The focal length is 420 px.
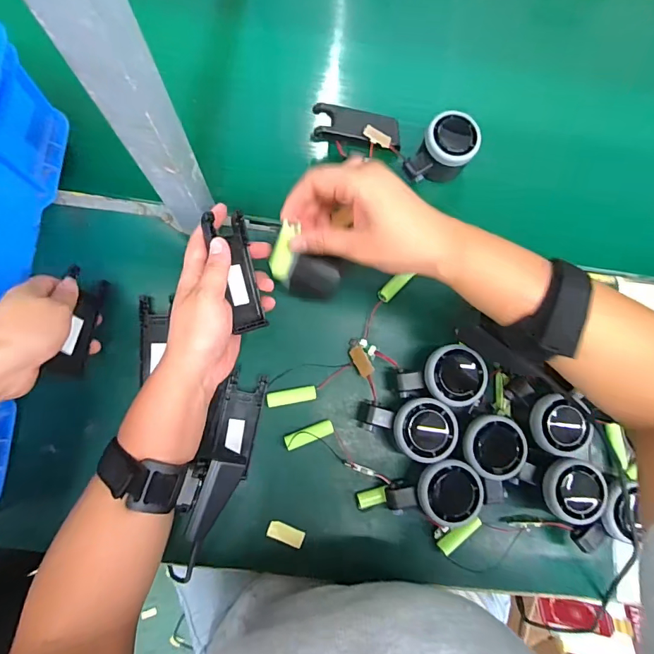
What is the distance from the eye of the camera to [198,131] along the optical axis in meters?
0.525

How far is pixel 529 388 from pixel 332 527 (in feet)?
0.784

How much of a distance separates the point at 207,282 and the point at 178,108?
317mm

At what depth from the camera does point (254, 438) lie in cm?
42.3

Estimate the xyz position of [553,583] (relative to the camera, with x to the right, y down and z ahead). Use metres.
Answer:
(0.230, 0.260, 0.429)

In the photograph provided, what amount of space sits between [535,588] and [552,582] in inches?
0.75

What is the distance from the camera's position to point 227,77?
21.19 inches

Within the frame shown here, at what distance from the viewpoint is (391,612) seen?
0.886 feet

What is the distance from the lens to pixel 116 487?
295 mm

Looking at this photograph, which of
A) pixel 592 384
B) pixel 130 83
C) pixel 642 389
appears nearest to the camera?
pixel 130 83

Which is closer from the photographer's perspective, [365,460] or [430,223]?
[430,223]

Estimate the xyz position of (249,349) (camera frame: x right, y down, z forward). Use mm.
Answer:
(-82, 24, 447)

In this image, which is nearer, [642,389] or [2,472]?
[642,389]

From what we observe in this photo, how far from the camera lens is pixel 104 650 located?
0.268 metres

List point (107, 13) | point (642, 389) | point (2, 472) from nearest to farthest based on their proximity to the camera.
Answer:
point (107, 13) → point (642, 389) → point (2, 472)

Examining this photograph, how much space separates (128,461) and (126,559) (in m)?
0.065

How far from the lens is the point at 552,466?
0.405 metres

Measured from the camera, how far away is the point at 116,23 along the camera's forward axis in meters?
0.200

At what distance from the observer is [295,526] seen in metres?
0.414

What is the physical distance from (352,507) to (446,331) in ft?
0.674

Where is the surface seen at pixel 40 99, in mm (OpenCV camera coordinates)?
(-278, -221, 415)

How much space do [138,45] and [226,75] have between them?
0.360 m

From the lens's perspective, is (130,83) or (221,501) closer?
(130,83)
